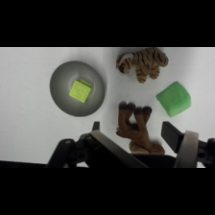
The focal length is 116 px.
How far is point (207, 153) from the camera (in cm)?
10.0
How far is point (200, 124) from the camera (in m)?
0.430
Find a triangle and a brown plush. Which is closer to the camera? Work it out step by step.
Triangle: pixel (174, 99), depth: about 36.2 cm
Brown plush: pixel (134, 129), depth: about 40.7 cm
Comparison: 36.2 < 40.7
Answer: triangle
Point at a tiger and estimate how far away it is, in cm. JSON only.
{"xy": [143, 62], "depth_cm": 31.8}
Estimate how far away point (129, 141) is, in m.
0.480
